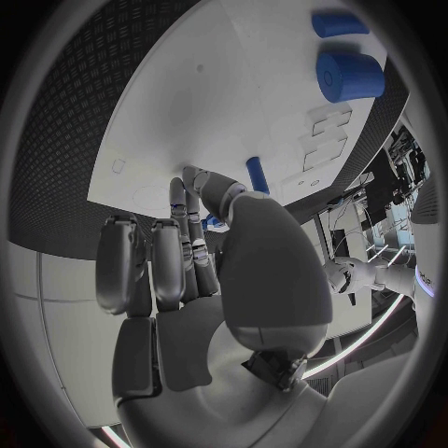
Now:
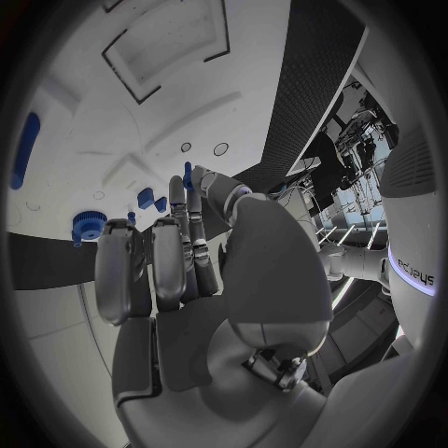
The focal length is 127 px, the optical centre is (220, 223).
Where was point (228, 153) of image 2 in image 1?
[316, 182]
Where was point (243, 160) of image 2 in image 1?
[321, 185]
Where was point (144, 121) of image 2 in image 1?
[290, 168]
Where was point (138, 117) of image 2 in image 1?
[290, 166]
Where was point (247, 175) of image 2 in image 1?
[319, 192]
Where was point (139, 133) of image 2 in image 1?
[285, 172]
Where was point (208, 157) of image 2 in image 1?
[306, 184]
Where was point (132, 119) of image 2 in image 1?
[287, 166]
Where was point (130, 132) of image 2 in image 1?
[282, 171]
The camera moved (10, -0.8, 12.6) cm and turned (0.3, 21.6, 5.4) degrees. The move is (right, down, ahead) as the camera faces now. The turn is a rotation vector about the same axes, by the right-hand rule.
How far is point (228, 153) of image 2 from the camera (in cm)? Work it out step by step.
Match in image 1: (316, 182)
Lens distortion: too large to triangulate
Estimated depth ≈ 17.5 cm
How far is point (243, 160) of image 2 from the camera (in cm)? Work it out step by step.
Match in image 1: (321, 185)
Lens distortion: too large to triangulate
Estimated depth ≈ 21.0 cm
